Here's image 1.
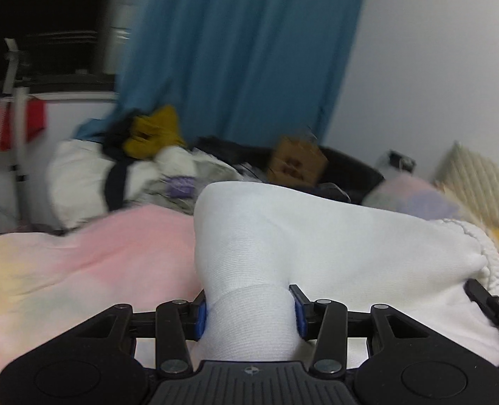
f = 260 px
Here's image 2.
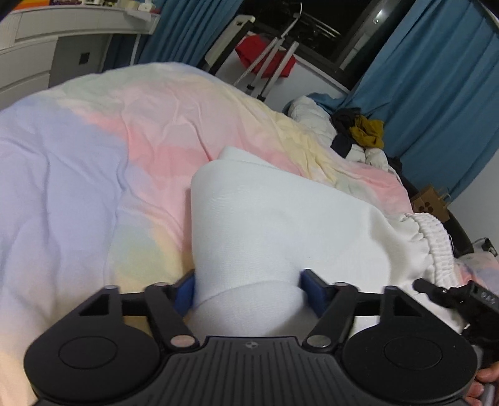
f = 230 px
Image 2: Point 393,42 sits 1.01 m from the camera.
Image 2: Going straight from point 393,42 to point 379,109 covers 0.54 m.
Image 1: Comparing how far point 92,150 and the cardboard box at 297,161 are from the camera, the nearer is point 92,150.
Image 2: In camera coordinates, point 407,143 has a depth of 1.48 m.
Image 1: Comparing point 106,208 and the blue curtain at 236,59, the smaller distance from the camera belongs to point 106,208.
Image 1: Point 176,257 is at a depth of 0.39 m.
